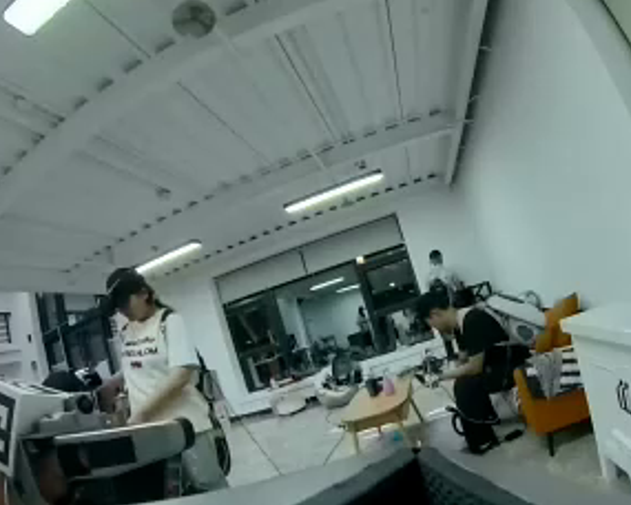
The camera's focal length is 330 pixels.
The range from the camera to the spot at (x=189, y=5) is 1.41 meters.
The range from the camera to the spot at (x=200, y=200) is 4.02 meters.
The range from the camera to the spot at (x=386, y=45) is 2.27 meters.
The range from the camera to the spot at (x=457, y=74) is 2.64 meters.
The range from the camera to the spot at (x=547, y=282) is 2.27 meters.
